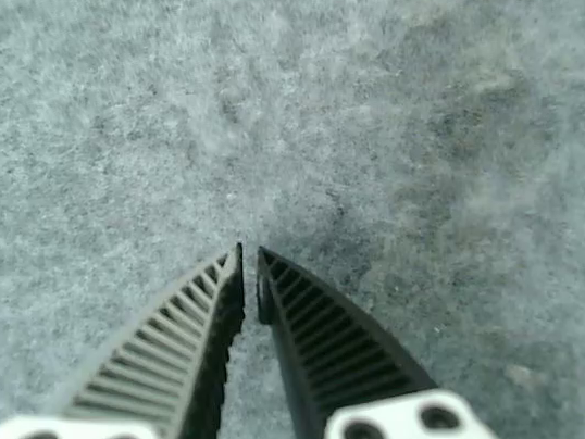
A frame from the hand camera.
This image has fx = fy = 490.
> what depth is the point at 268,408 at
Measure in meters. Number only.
0.145
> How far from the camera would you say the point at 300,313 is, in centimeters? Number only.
10.9
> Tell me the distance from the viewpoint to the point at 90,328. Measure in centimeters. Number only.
15.0
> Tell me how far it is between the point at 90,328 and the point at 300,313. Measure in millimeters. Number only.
76
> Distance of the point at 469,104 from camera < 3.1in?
no
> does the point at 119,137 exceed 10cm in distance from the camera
yes
